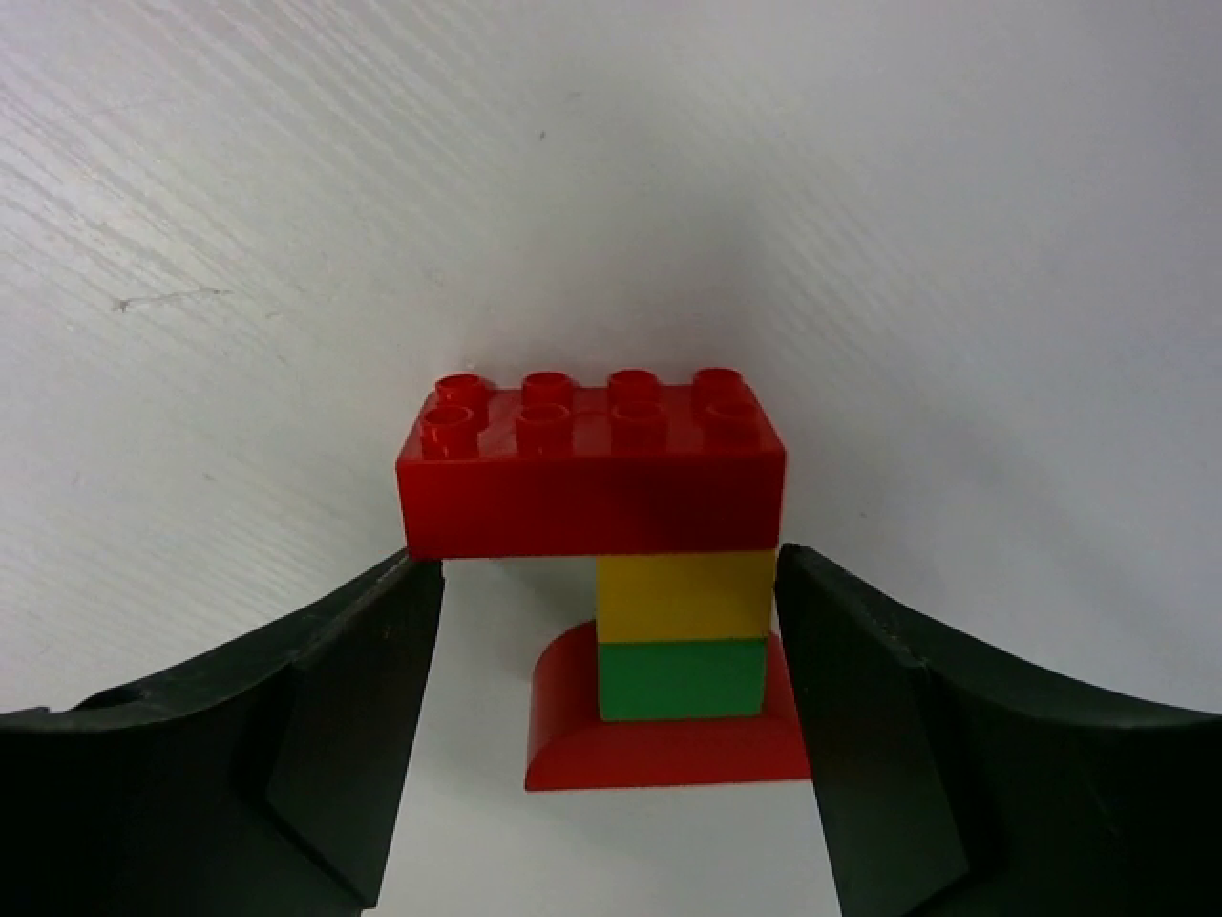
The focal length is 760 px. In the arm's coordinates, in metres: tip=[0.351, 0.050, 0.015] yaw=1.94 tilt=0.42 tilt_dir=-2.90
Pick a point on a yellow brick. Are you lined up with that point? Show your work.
Yellow brick: pixel (655, 597)
Going straight down, the gripper lands at: (604, 560)
Gap right in the image ≈ 0.008 m
Gap up in the image ≈ 0.003 m
Image right, in the arm's axes = (cos(yaw), sin(yaw)) = (cos(1.94), sin(1.94)) = (-0.361, 0.933)
Image up, in the arm's axes = (-sin(yaw), cos(yaw)) = (-0.933, -0.361)
Move = gap right × image right + gap up × image up = 0.008 × (-0.361, 0.933) + 0.003 × (-0.933, -0.361) = (-0.006, 0.006) m
Goal = tip + move = (0.351, 0.050) + (-0.006, 0.006) = (0.345, 0.056) m
Length of the move = √((-0.006)² + 0.006²) = 0.008 m
Lined up (within 0.02 m)? 0.008 < 0.02, so yes
